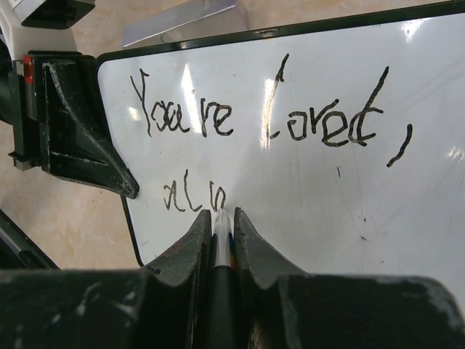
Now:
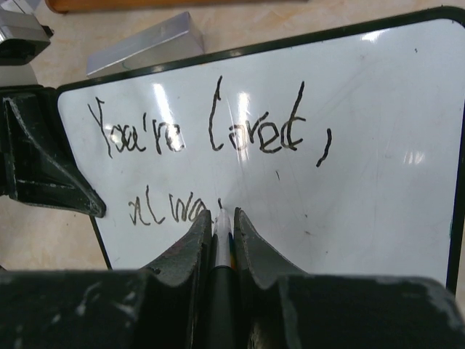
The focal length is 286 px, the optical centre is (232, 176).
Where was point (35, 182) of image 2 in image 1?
[69, 156]
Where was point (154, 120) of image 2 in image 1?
[203, 99]
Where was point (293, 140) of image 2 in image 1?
[363, 134]
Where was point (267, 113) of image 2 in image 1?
[337, 100]
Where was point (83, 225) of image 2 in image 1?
[110, 203]
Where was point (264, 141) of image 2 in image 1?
[329, 132]
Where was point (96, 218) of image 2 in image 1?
[128, 199]
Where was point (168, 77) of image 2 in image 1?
[224, 51]
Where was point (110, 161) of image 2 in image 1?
[148, 140]
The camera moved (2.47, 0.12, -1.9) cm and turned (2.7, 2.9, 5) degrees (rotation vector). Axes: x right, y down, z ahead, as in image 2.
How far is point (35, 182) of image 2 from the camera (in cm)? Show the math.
In image 1: (69, 156)
Lens distortion: small
Corrected for the turn = (69, 156) rotated by (-2.7, -2.9, -5) degrees = (49, 184)
Shift in x = 49 − 35 = 14 px
Pixels from centre = 49 − 232 = -183 px
Depth = (focal length × move right − pixels from centre × move ahead) ÷ shift = (286 × 2.47 − (-183) × (-1.9)) ÷ 14 = (706.42 − 347.7) ÷ 14 = 358.72 ÷ 14 = 25.6 cm
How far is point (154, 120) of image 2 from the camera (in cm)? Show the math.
In image 1: (203, 99)
Lens distortion: small
Corrected for the turn = (203, 99) rotated by (-2.7, -2.9, -5) degrees = (183, 116)
Shift in x = 183 − 154 = 29 px
Pixels from centre = 183 − 232 = -49 px
Depth = (focal length × move right − pixels from centre × move ahead) ÷ shift = (286 × 2.47 − (-49) × (-1.9)) ÷ 29 = (706.42 − 93.1) ÷ 29 = 613.32 ÷ 29 = 21.1 cm
